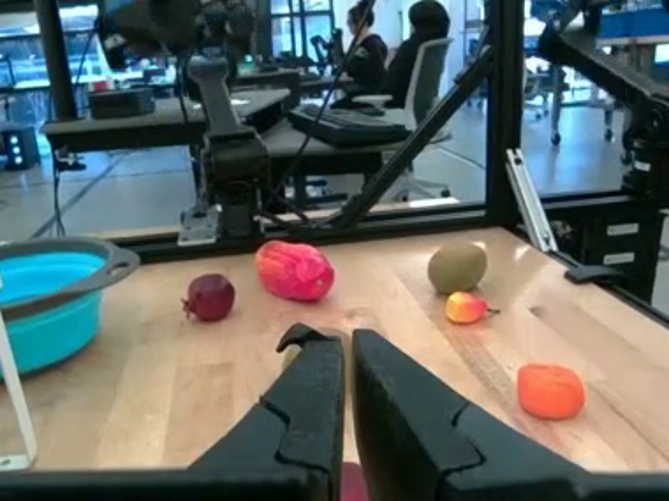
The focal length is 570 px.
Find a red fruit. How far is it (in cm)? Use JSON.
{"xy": [208, 303], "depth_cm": 56.0}
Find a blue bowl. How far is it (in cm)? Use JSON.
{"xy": [57, 271], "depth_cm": 58.7}
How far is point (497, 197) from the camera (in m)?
0.774
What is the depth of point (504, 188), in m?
0.766
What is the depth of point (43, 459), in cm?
38.4
